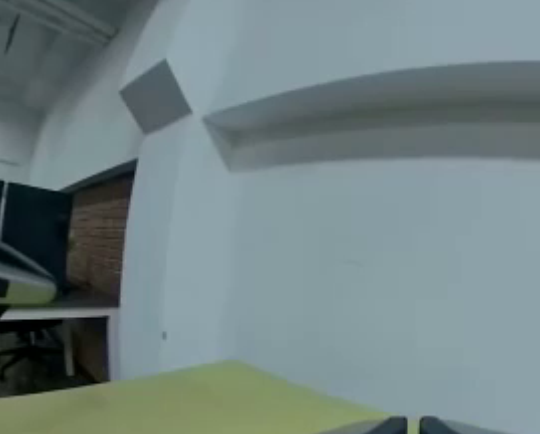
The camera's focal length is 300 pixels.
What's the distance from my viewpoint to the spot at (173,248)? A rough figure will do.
Around 42 in.
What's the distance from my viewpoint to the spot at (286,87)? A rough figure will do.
Around 33 in.
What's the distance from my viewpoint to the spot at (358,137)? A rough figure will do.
Around 33 in.
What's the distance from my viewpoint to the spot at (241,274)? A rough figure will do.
Around 43 in.
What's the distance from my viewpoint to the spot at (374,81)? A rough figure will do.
Around 27 in.
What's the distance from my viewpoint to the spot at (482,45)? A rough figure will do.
Around 19 in.
